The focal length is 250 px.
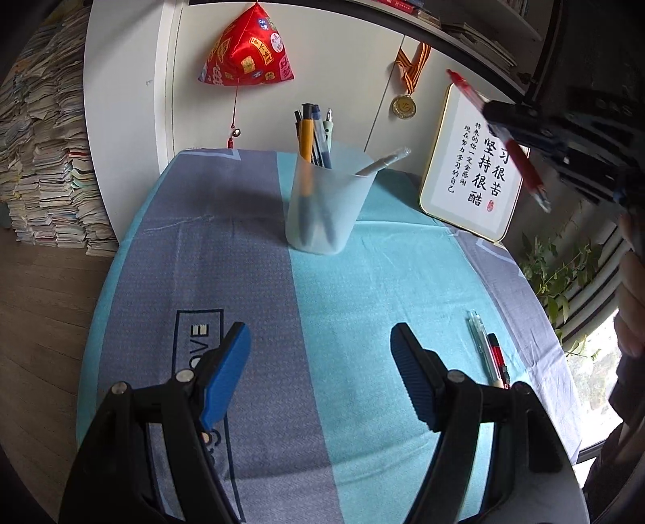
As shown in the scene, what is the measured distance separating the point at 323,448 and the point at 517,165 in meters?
0.219

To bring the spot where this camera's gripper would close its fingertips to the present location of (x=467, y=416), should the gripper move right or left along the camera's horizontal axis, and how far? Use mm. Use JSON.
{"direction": "right", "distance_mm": 42}

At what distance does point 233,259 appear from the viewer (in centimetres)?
22.1

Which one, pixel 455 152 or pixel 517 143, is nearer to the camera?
pixel 517 143

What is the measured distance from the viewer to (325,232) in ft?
0.763

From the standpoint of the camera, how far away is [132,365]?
129 mm

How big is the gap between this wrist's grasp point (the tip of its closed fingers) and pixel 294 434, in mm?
81

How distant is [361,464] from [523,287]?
37.6 cm

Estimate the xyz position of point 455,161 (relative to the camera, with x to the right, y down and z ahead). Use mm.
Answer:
(209, -162, 330)

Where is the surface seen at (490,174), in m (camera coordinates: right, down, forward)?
(0.284, -0.151, 0.331)

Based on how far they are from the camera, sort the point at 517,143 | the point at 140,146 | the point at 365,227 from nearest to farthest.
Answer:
the point at 517,143
the point at 365,227
the point at 140,146

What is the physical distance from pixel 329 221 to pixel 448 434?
0.642 ft

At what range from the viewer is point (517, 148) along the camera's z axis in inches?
4.08

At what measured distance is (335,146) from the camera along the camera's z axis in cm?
22.5

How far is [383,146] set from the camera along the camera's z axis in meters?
0.624

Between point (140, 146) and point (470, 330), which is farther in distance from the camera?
point (140, 146)

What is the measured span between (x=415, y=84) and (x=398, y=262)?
1.693 feet

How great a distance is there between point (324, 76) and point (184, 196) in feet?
1.442

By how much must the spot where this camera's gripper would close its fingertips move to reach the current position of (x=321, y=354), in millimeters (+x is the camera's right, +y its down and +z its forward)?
(-1, 35, 51)

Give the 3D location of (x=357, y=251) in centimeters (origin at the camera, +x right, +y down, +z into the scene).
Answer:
(3.6, -1.3, 27.0)

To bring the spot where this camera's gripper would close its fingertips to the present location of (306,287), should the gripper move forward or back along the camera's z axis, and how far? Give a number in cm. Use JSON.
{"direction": "forward", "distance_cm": 9.0}

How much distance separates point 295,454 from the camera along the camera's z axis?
12.5 centimetres

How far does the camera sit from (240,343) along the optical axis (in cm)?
10.2

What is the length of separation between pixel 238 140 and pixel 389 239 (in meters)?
0.481

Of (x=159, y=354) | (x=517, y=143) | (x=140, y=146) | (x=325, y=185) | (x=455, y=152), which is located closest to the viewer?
(x=517, y=143)

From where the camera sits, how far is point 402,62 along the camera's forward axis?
0.432 meters

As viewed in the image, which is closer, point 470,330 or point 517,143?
point 517,143
